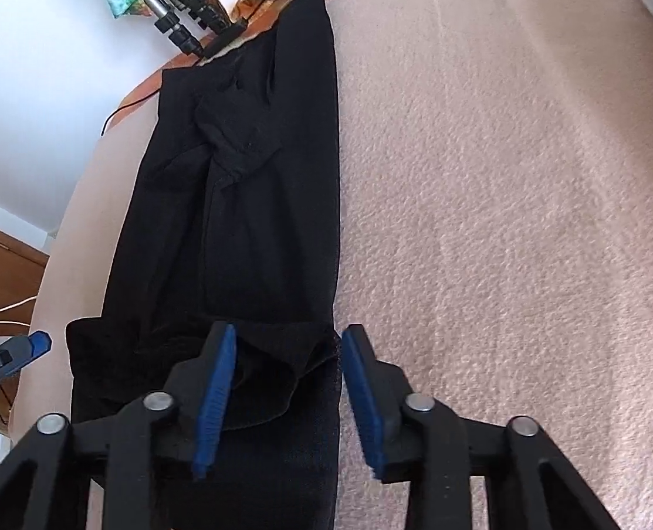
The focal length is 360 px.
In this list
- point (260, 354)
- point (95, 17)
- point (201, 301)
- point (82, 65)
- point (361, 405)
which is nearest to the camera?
point (361, 405)

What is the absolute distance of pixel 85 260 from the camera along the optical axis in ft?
1.081

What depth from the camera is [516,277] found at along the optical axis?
131mm

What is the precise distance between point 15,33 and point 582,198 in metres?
0.775

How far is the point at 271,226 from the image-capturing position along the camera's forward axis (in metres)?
0.191

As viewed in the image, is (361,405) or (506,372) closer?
(361,405)

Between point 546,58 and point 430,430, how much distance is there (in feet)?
0.655

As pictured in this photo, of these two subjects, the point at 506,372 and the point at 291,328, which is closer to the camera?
the point at 506,372

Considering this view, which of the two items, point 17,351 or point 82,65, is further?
point 82,65

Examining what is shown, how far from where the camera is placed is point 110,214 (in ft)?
1.101

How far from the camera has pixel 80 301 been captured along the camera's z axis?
0.988 ft

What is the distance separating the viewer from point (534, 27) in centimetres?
16.2

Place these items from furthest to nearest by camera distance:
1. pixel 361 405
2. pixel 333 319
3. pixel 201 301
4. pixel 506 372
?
1. pixel 201 301
2. pixel 333 319
3. pixel 506 372
4. pixel 361 405

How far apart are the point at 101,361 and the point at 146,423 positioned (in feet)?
0.621

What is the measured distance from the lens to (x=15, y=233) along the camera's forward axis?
3.939ft

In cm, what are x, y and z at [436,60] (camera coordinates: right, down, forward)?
(7.1, -12.4, 19.1)

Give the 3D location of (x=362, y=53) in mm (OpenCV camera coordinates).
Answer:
(30, -150, 225)

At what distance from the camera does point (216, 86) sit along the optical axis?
28.0 cm

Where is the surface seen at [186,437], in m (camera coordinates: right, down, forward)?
(-0.030, 0.039, 0.069)

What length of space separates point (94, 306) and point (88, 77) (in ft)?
1.587

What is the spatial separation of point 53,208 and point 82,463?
56.73 inches

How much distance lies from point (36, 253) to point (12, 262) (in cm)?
14.3

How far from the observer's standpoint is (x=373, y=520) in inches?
4.69
